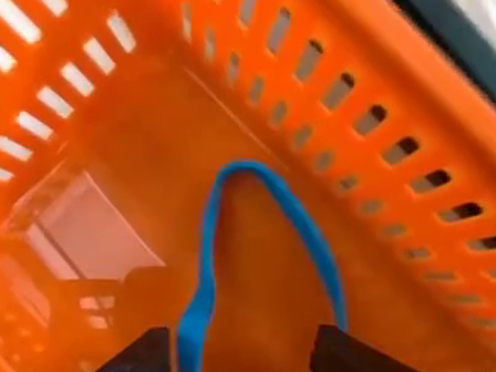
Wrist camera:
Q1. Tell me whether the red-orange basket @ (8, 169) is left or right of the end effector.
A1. Left.

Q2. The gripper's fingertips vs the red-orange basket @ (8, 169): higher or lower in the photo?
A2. Lower.

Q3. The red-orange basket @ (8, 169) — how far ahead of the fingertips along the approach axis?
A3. 0.02 meters.

